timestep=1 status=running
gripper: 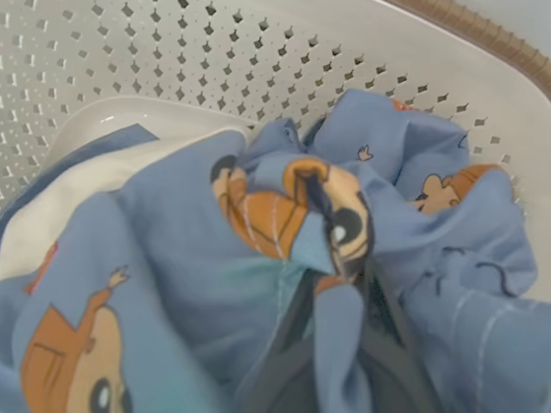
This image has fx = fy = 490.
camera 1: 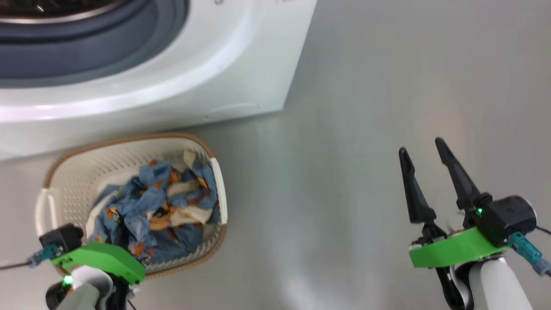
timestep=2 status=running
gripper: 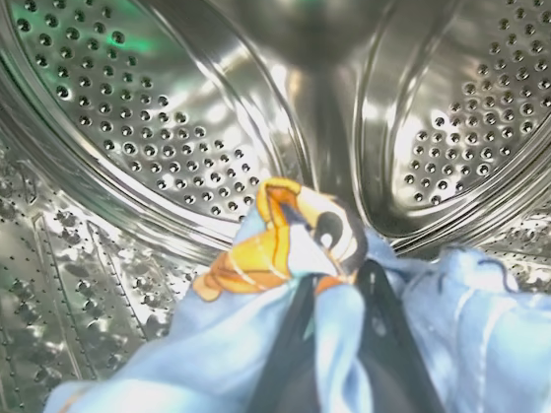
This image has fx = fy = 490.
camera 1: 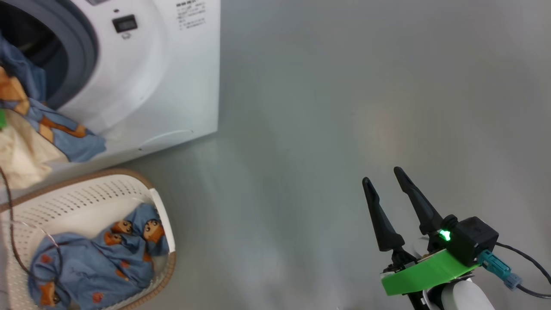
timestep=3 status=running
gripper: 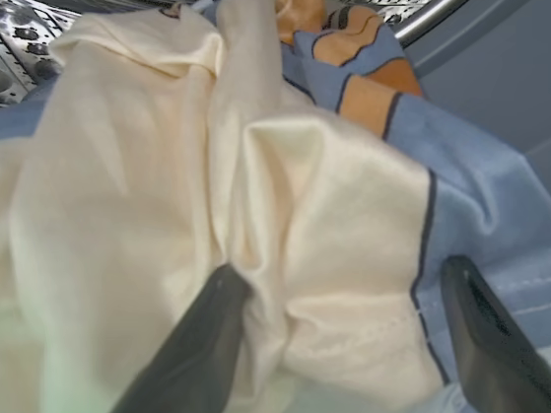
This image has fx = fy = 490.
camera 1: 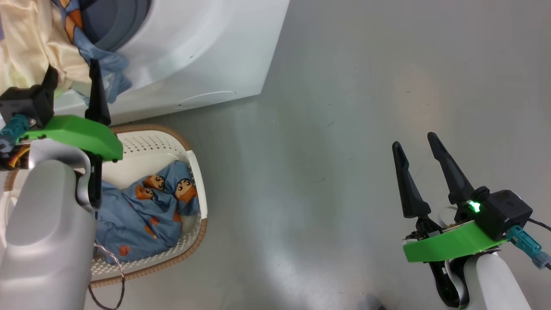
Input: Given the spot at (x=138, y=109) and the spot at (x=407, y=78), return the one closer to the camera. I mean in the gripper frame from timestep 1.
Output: It looks like the spot at (x=407, y=78) is nearer.
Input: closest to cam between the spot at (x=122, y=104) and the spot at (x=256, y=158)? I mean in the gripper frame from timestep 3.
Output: The closer one is the spot at (x=256, y=158).
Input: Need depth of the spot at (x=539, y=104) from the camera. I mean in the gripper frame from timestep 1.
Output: Close to 0.208 m.
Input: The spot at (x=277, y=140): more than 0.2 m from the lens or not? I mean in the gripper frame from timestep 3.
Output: no
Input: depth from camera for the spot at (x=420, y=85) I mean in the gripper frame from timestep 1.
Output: 0.243 m from the camera.
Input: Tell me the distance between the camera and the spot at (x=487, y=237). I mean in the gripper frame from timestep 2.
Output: Estimated at 0.421 m.
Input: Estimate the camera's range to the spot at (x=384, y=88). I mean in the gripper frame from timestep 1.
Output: I'd estimate 0.256 m.
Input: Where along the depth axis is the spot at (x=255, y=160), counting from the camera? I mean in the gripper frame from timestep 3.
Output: The depth is 0.103 m.
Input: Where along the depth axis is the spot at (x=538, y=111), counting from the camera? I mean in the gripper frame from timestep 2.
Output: It's about 0.369 m away.
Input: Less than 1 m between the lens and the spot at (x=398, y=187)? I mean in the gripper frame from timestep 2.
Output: yes
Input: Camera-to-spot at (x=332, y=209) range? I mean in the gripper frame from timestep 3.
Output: 0.099 m, roughly.
